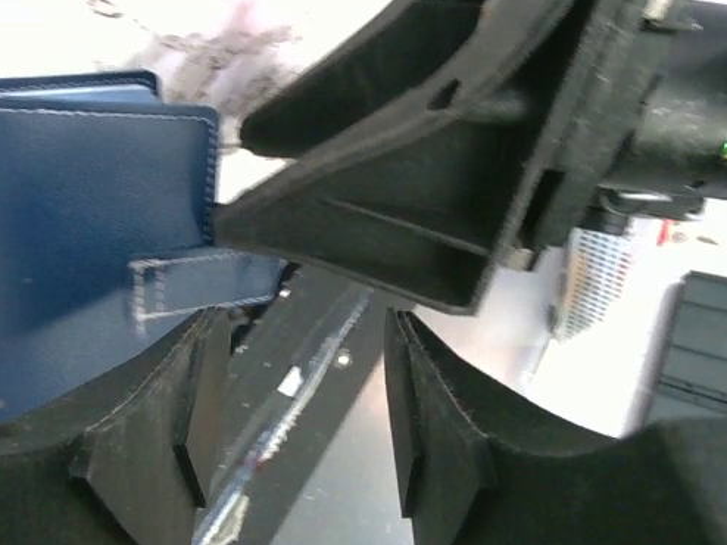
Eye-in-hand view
left or right of the jaws: the navy-blue bifold card holder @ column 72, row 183
left
Tell me how much farther the gripper must advance to line up with the navy-blue bifold card holder. Give it in m.
0.033 m
